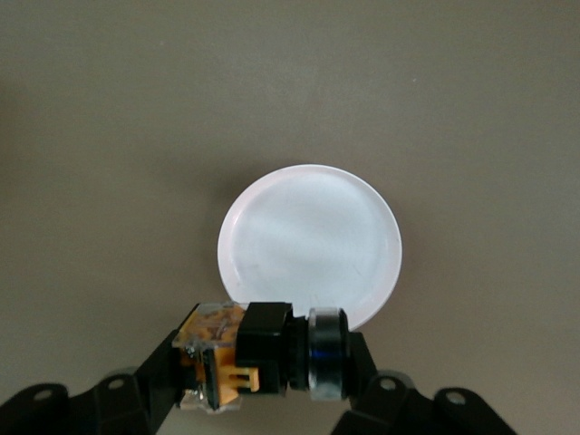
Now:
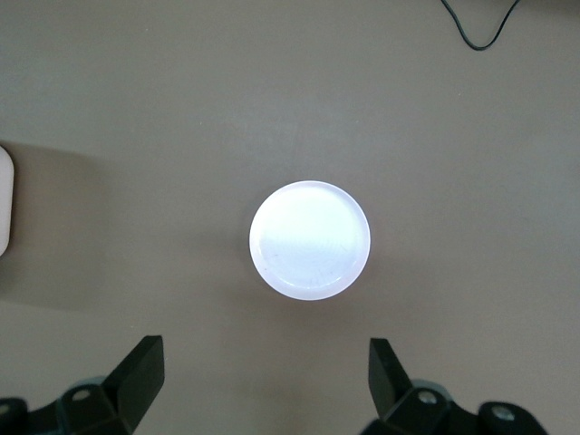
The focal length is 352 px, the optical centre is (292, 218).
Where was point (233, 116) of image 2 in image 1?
[216, 40]
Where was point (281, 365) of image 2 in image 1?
[243, 411]
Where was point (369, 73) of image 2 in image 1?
[449, 1]
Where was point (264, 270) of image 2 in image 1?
[234, 286]
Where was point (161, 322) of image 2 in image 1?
[82, 332]
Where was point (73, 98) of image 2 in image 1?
out of view
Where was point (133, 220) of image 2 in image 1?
[47, 183]
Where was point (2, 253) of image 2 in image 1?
out of view
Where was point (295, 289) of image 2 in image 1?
hidden
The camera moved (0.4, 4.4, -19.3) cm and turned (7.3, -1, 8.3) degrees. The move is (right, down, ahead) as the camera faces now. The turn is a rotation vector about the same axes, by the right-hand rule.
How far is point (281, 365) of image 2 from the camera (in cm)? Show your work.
Same point in image 1: (243, 411)
Lens distortion: small
With the camera's turn undone = (243, 411) rotated by (-7.3, 1, -8.3) degrees = (279, 479)
Parallax in y = 479 - 365 = 114 px
Pixels from centre = 479 - 218 = 261 px
Depth = (focal length · move down - pixels from centre · move ahead) / parallax = (352 · 4.4 - 261 · (-19.3)) / 114 = (1548.8 - (-5037.3)) / 114 = 6586.1 / 114 = 57.8 cm
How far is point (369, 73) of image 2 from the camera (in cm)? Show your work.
Same point in image 1: (449, 1)
Lens distortion: small
With the camera's turn undone = (449, 1) rotated by (-7.3, 1, -8.3) degrees = (417, 38)
Parallax in x = 417 - 369 = 48 px
Pixels from centre = 417 - 292 = 125 px
Depth = (focal length · move right - pixels from centre · move ahead) / parallax = (352 · 0.4 - 125 · (-19.3)) / 48 = (140.8 - (-2412.5)) / 48 = 2553.3 / 48 = 53.2 cm
